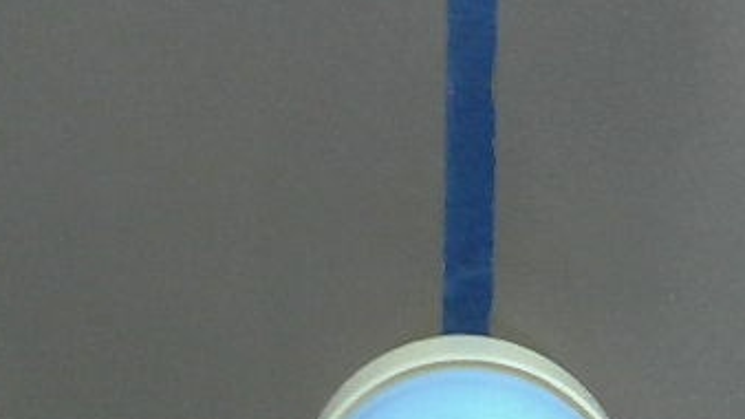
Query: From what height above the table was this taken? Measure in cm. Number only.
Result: 20.0
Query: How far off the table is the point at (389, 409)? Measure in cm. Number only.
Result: 2.1
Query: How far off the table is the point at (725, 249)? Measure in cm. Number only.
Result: 0.0
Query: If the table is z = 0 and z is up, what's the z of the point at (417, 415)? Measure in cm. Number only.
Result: 2.3
